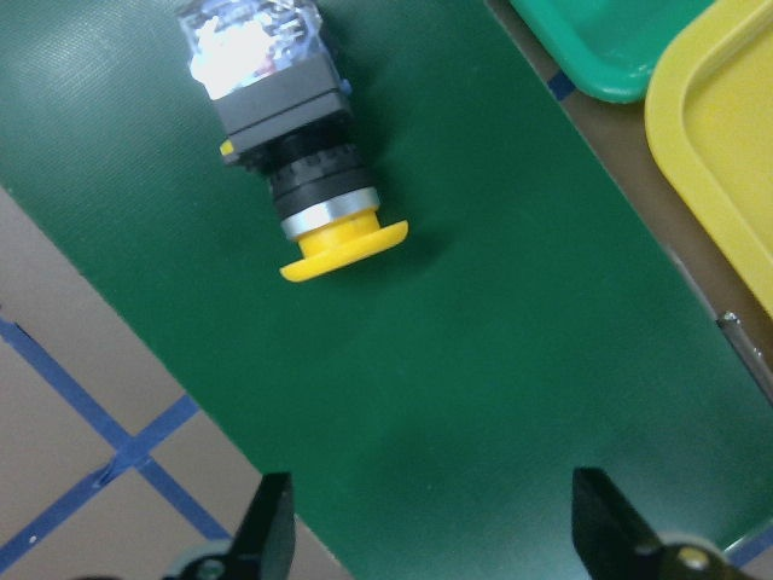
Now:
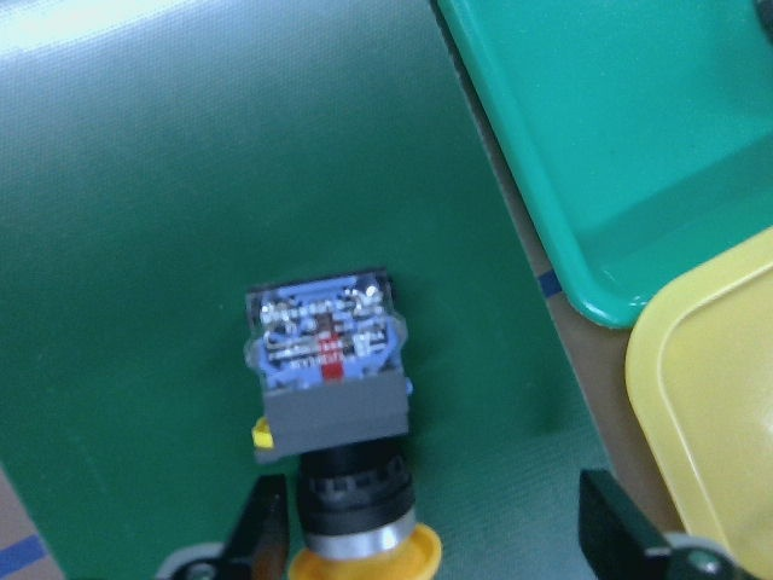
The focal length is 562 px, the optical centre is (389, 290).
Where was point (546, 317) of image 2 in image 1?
[538, 78]
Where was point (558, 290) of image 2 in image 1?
[570, 87]
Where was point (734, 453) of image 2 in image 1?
out of view
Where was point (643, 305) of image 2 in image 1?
[652, 69]
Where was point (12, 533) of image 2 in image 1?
[158, 410]
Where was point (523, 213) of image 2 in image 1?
[517, 18]
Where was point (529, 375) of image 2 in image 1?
[535, 136]
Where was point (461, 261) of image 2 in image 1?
[447, 47]
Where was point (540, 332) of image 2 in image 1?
[536, 94]
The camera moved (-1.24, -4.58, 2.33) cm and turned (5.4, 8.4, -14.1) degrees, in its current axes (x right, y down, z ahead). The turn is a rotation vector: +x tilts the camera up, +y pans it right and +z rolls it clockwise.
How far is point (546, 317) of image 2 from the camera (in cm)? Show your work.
Match in image 1: (538, 78)
Lens distortion: small
Without the rotation = (538, 78) rotated by (-5.4, -8.4, 14.1) degrees = (488, 172)
Parallax in y = 172 − 317 = -145 px
Pixels from centre = 172 − 290 = -118 px
Depth = (focal length × move down − pixels from centre × move ahead) ÷ parallax = (562 × (-4.58) − (-118) × 2.33) ÷ (-145) = (-2573.96 − (-274.94)) ÷ (-145) = -2299.02 ÷ (-145) = 15.9 cm
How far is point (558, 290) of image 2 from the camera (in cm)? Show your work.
Match in image 1: (570, 87)
Lens distortion: small
Without the rotation = (570, 87) rotated by (-5.4, -8.4, 14.1) degrees = (514, 188)
Parallax in y = 188 − 290 = -102 px
Pixels from centre = 188 − 290 = -102 px
Depth = (focal length × move down − pixels from centre × move ahead) ÷ parallax = (562 × (-4.58) − (-102) × 2.33) ÷ (-102) = (-2573.96 − (-237.66)) ÷ (-102) = -2336.3 ÷ (-102) = 22.9 cm
